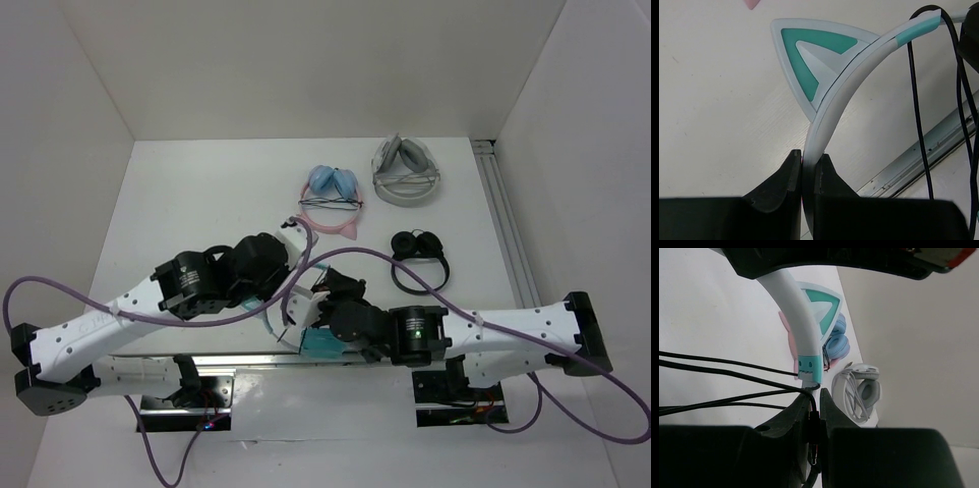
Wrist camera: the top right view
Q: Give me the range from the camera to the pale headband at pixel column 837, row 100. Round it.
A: 5 in
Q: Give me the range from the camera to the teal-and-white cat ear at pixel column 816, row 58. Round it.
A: 5 in
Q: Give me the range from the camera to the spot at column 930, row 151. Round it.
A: 14 in
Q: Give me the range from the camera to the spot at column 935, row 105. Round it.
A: 14 in
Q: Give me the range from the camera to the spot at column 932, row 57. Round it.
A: 14 in
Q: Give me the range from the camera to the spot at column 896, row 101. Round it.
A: 14 in
